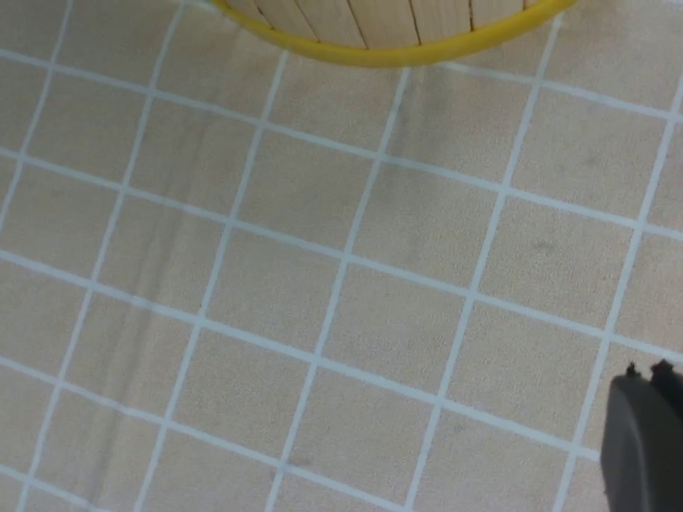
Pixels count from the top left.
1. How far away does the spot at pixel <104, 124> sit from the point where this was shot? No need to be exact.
around 11 inches
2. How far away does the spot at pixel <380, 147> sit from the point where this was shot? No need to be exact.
around 10 inches
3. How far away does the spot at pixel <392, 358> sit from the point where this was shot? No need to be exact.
around 9 inches
